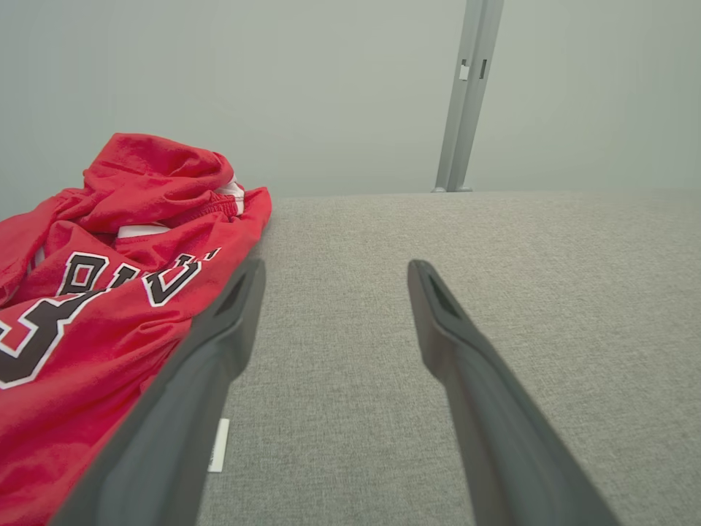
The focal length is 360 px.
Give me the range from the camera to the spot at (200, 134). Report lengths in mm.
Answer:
Roughly 663 millimetres from the viewpoint.
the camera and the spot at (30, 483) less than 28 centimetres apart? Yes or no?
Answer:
yes
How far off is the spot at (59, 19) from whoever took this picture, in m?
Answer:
Estimated at 0.518 metres.
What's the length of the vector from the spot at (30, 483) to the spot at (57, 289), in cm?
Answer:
13.4 centimetres
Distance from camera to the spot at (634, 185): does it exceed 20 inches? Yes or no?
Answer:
yes
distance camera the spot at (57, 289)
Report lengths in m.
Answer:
Depth: 0.235 metres.
